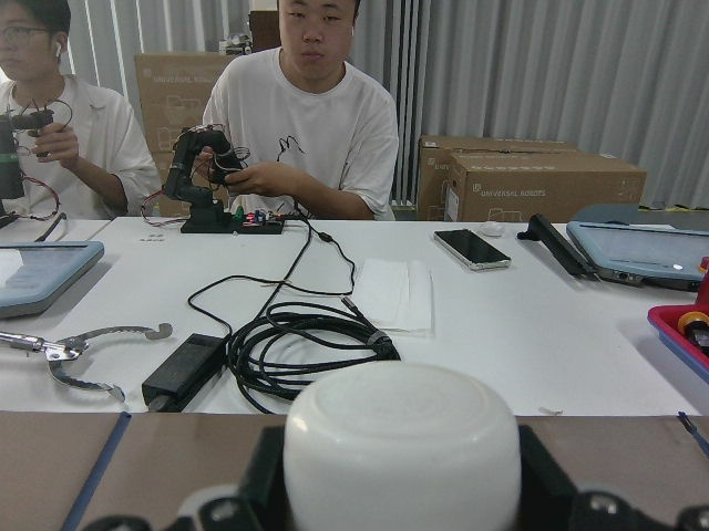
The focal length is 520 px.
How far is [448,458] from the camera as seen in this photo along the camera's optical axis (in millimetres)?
111

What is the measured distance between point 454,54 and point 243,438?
304.2 centimetres

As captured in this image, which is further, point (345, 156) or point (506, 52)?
point (506, 52)

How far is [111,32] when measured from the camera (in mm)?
2889

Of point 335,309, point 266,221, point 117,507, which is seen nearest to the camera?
point 117,507

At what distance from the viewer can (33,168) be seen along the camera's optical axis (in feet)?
4.214

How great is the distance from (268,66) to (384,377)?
4.136 feet

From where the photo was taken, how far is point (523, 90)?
10.266ft

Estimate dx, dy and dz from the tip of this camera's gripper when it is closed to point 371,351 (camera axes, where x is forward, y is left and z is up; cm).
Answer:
(49.4, -0.7, -5.1)

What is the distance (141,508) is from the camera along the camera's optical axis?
1.174 feet

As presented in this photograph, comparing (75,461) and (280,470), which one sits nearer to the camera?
(280,470)

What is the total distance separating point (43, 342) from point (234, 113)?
833 mm

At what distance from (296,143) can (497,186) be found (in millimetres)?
1499

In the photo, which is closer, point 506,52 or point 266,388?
point 266,388

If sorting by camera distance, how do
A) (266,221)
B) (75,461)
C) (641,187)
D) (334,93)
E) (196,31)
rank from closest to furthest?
(75,461)
(266,221)
(334,93)
(641,187)
(196,31)

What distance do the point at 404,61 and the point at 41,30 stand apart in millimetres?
2192

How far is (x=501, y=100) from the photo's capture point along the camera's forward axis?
3157 millimetres

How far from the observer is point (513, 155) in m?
2.841

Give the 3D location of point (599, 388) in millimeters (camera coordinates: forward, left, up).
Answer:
(609, -287, -146)

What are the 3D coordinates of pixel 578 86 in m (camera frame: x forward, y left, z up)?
(3.115, -1.343, 1.084)

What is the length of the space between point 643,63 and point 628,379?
309.5 centimetres

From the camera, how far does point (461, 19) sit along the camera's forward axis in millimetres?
2953

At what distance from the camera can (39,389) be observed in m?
0.581

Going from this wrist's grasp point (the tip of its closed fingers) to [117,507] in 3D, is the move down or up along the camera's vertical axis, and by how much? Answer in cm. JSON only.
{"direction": "down", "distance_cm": 11.1}

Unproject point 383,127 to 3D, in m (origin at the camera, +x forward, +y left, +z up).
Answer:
(1.326, -0.069, 0.355)

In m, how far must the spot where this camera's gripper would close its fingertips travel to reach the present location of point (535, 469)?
0.047

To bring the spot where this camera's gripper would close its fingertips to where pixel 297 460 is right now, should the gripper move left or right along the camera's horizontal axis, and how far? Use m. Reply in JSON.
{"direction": "left", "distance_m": 0.025}
